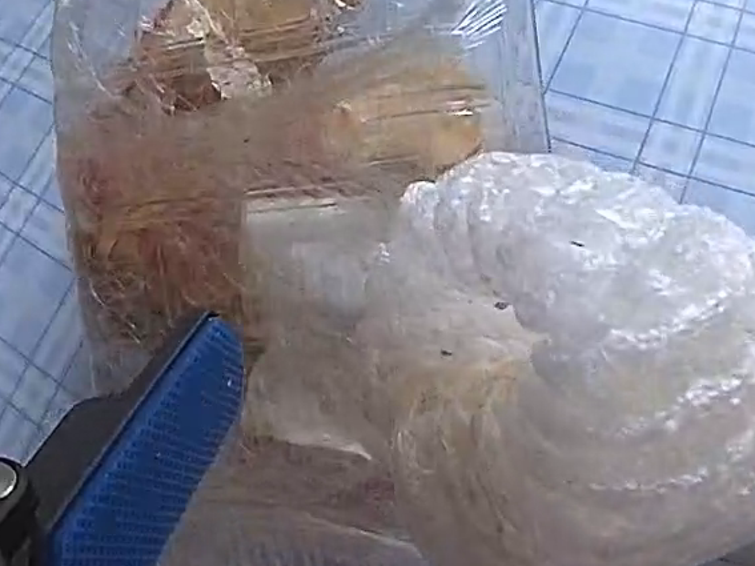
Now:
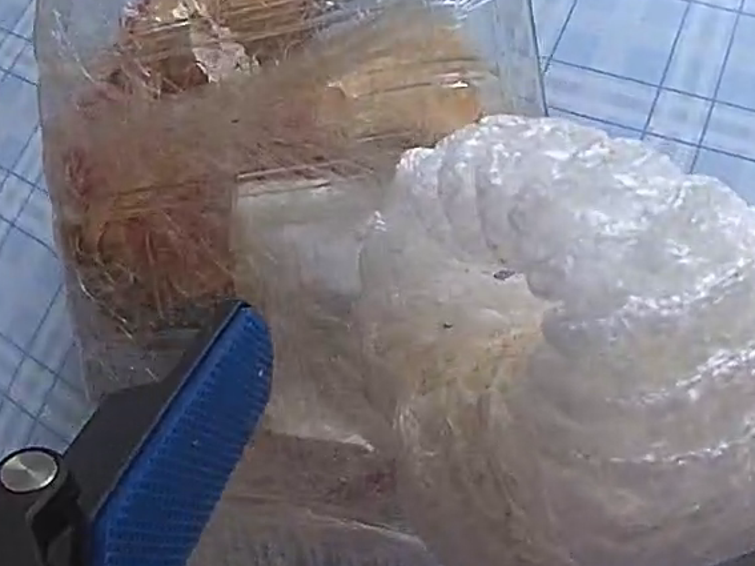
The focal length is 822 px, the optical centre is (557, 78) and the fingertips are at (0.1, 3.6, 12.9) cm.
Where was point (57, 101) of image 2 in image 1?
[72, 113]
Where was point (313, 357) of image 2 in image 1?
[315, 369]
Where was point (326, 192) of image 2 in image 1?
[333, 211]
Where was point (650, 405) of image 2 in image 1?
[629, 435]
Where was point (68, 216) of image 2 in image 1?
[82, 224]
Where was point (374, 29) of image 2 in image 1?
[383, 56]
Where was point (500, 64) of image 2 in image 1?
[504, 92]
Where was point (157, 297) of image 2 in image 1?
[167, 306]
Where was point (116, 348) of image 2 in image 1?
[125, 352]
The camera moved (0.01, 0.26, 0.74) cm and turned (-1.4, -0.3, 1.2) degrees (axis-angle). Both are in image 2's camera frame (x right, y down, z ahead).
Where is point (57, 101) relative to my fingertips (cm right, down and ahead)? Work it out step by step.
Match in image 1: (72, 113)
Lens distortion: too large to triangulate
Estimated depth: about 14.2 cm
Right of the camera: about -10.0 cm
Down from the camera: about 0.5 cm
From the fingertips = (right, down, depth) - fingertips = (-10.0, 0.5, 14.2) - (0.1, 3.6, 12.9) = (-10.1, -3.1, 1.3) cm
Between the fingers? no
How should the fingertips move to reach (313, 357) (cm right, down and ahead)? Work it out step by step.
Match in image 1: (315, 369)
Lens distortion: too large to triangulate
Estimated depth: about 13.5 cm
Right of the camera: about -4.3 cm
Down from the camera: about 4.9 cm
From the fingertips = (right, down, depth) - fingertips = (-4.3, 4.9, 13.5) - (0.1, 3.6, 12.9) = (-4.4, 1.3, 0.6) cm
Between the fingers? maybe
